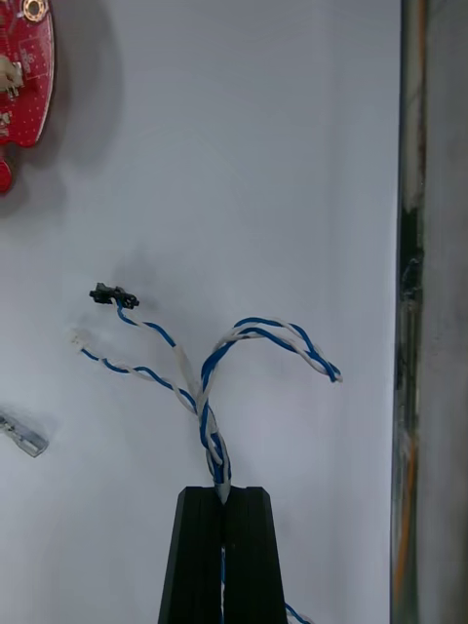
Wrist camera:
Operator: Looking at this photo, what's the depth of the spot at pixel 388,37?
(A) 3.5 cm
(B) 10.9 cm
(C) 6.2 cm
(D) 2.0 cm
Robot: (B)
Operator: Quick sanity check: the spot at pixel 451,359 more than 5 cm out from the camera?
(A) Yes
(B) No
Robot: (A)
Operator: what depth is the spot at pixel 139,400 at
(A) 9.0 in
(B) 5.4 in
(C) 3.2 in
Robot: (B)
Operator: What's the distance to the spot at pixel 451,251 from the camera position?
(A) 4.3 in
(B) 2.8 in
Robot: (A)
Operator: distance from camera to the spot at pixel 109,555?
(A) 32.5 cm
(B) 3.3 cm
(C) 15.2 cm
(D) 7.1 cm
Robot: (C)
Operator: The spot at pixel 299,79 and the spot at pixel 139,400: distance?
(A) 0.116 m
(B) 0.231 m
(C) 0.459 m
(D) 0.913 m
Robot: (A)
